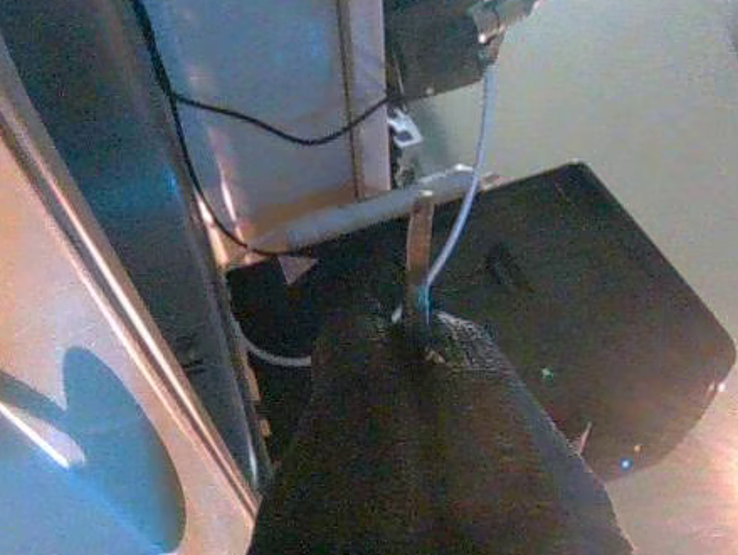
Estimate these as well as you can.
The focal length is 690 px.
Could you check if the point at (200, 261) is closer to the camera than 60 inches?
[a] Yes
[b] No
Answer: [a]
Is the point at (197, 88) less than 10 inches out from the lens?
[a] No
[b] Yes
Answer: [a]
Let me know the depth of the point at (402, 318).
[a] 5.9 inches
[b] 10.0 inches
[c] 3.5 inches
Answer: [c]
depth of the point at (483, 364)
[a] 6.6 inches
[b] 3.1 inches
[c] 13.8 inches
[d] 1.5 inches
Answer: [b]
